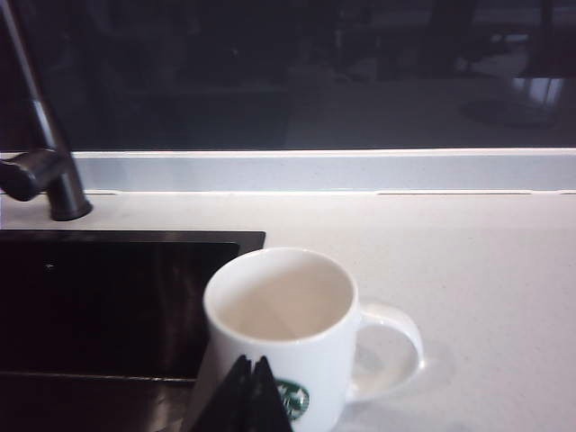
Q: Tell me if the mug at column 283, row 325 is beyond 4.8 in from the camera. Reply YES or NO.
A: YES
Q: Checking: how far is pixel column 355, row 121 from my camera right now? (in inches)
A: It's about 20.7 in away.
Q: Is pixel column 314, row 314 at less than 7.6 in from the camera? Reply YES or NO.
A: NO
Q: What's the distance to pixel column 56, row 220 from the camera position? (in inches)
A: It's about 19.9 in away.
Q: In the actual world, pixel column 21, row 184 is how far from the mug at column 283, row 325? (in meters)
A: I'd say 0.330 m.
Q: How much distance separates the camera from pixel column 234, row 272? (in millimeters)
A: It's about 249 mm away.
